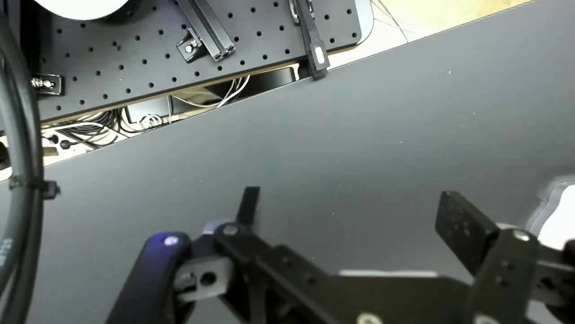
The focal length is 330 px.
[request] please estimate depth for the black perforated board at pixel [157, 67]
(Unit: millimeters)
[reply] approx. 433 millimeters
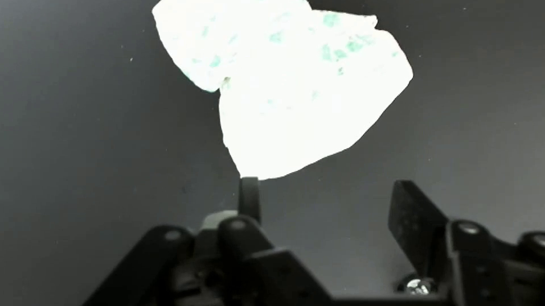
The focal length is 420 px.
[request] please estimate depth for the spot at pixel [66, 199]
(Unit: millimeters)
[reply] approx. 432 millimeters
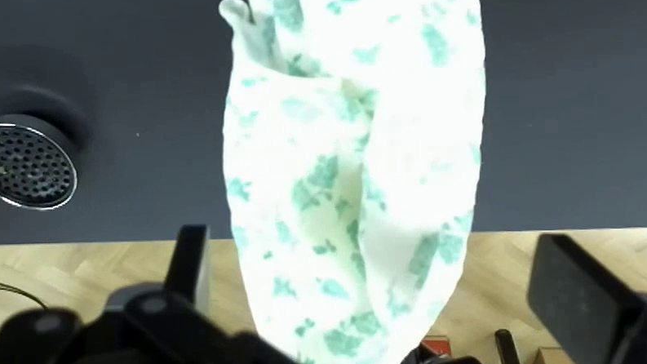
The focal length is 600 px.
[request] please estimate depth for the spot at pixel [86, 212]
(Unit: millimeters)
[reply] approx. 556 millimeters
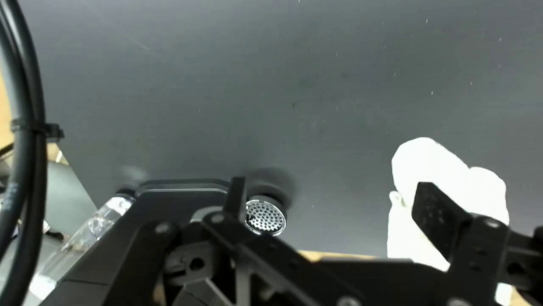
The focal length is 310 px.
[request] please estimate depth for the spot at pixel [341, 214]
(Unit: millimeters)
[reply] approx. 582 millimeters
